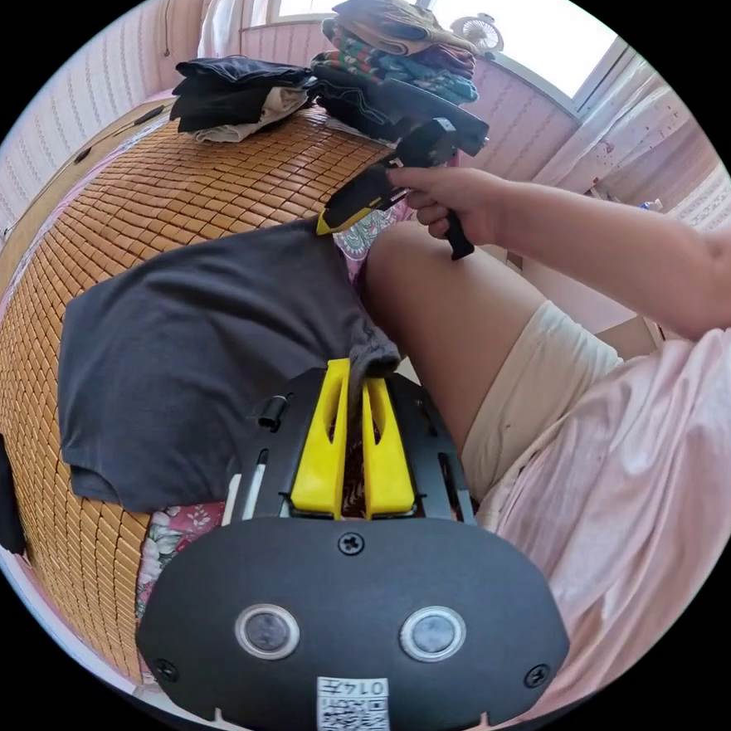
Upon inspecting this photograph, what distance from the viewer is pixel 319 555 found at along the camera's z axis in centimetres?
4.3

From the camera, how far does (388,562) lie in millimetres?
42

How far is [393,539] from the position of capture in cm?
4.7

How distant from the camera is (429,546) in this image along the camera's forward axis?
45mm

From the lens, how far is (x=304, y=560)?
4.2cm

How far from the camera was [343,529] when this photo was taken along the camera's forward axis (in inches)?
1.92

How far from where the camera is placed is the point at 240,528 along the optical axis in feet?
0.150

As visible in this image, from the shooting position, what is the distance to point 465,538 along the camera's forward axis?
0.153 feet
